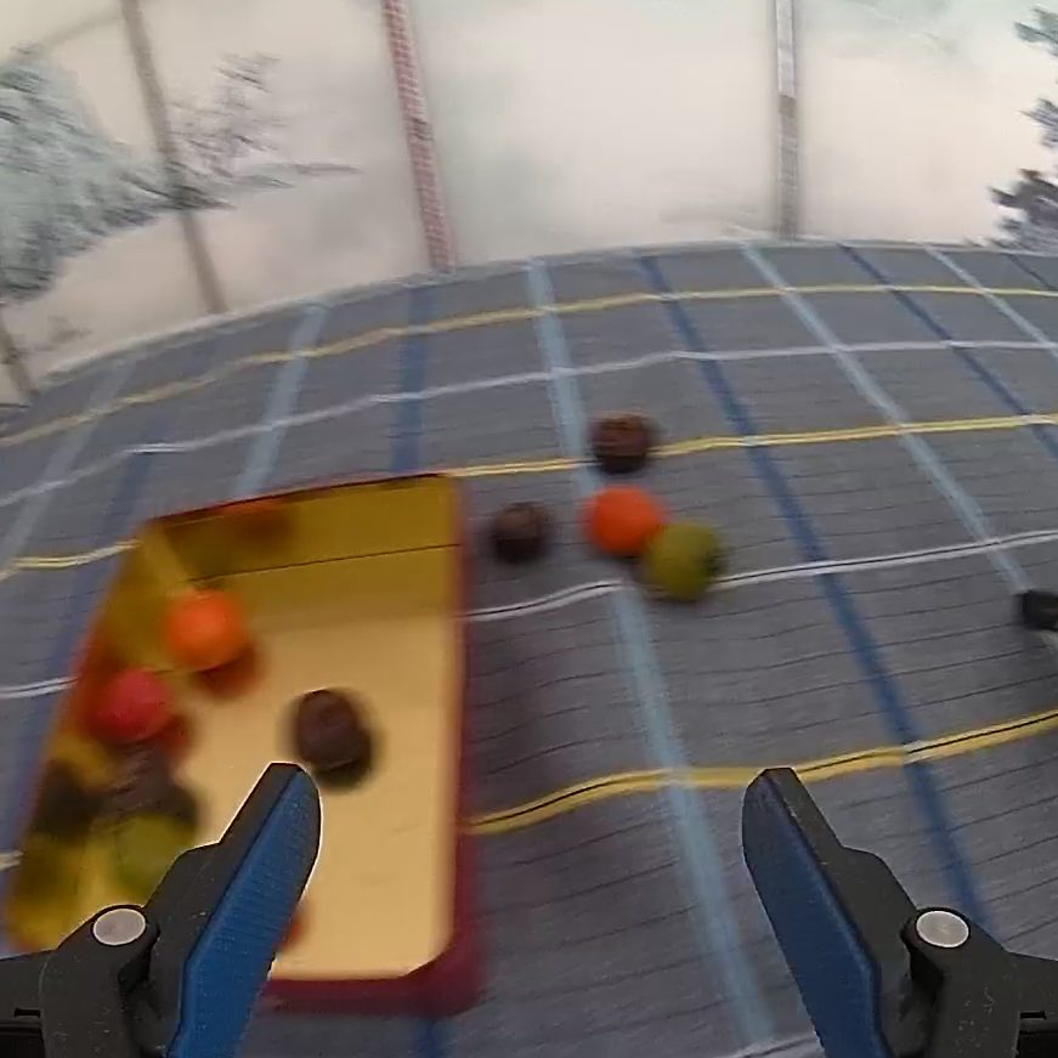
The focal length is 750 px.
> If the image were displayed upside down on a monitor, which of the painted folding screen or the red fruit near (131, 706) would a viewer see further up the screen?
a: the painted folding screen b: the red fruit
b: the red fruit
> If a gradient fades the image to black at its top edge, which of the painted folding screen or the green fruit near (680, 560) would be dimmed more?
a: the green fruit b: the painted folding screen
b: the painted folding screen
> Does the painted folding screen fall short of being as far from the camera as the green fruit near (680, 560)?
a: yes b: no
b: no
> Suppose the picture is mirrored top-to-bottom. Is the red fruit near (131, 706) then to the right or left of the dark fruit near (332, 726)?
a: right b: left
b: left
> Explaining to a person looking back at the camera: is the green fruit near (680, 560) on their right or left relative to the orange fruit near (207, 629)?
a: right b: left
b: left
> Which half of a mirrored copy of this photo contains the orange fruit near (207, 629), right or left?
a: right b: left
a: right
